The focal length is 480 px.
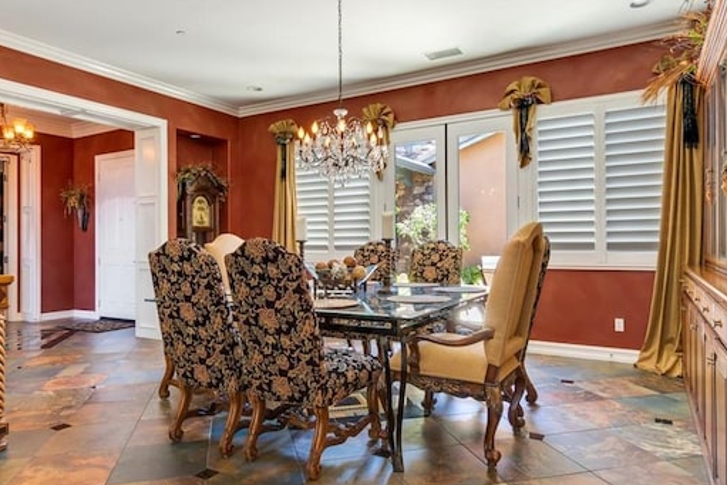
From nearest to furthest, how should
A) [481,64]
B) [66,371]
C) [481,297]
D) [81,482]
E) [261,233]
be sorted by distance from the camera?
[81,482] < [481,297] < [66,371] < [481,64] < [261,233]

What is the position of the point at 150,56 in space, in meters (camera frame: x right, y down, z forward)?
(-2.12, -1.85, 4.85)

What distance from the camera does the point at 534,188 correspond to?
15.9 feet

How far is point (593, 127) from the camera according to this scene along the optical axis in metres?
4.60

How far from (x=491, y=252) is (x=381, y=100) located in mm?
2199

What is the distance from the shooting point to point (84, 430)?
2886 mm

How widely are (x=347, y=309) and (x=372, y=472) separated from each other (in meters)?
0.82

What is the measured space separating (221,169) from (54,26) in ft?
9.21

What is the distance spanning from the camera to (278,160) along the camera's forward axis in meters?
6.43

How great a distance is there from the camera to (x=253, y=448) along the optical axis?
98.4 inches

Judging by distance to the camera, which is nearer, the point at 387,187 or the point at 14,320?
the point at 387,187

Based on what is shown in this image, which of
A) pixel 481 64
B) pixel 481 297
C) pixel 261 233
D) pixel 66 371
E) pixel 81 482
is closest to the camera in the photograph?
pixel 81 482

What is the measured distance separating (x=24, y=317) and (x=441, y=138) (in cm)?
649

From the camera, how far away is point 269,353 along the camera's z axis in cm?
229

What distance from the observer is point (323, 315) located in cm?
249

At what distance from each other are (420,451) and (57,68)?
4.80 m

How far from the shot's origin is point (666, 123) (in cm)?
422

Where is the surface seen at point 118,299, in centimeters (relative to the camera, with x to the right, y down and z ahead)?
(-366, 85, 715)

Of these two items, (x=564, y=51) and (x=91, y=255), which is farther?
(x=91, y=255)

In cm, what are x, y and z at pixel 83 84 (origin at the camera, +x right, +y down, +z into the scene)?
(-284, -159, 492)

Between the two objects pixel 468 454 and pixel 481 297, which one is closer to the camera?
pixel 468 454

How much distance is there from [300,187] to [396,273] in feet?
6.23

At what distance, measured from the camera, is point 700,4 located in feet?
12.6
